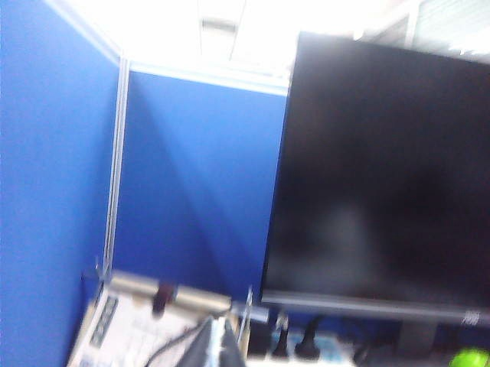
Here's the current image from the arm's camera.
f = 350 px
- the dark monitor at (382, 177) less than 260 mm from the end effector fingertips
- No
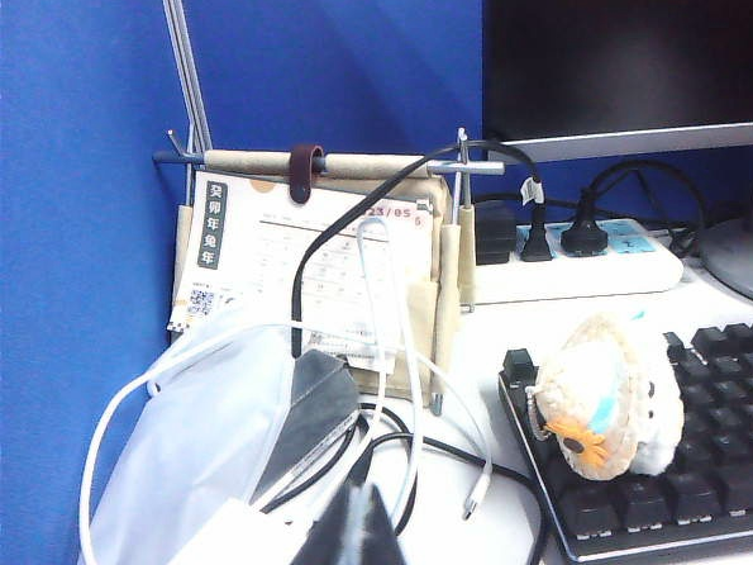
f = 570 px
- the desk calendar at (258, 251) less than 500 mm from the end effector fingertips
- Yes
